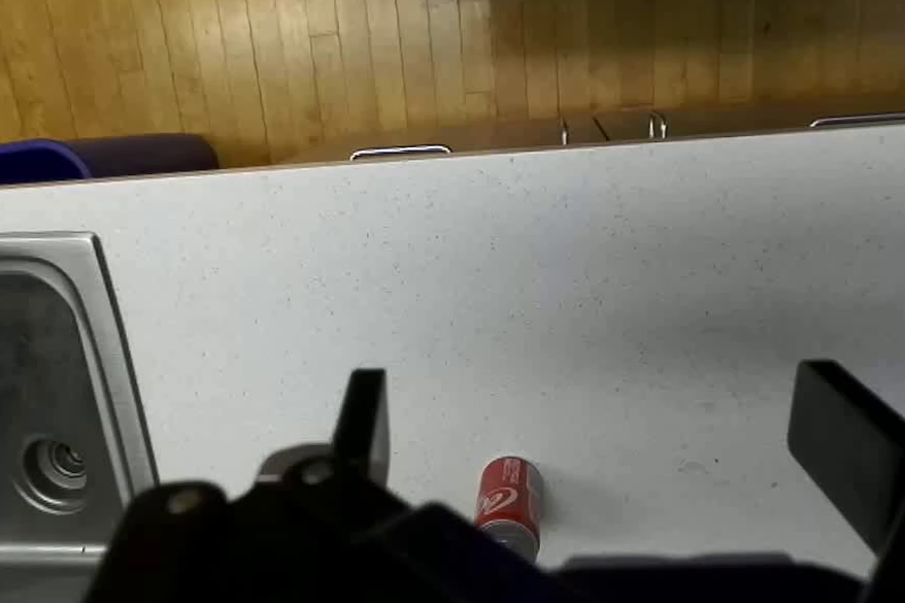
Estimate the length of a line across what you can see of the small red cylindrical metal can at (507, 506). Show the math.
Actual size ≈ 5.4 cm
Edge pixels: (477, 505), (540, 509)
Apparent size = √((540 - 477)² + (509 - 505)²) = 63 px
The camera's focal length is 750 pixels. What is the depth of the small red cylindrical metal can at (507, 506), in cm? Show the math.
Depth = focal length · actual size / apparent size = 750 · 5.4 / 63 = 64.3 cm
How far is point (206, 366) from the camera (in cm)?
71.5
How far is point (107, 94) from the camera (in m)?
1.544
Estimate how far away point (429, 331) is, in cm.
67.4
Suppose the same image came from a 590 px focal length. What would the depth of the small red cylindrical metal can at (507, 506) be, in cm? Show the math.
Depth = focal length · actual size / apparent size = 590 · 5.4 / 63 = 50.6 cm
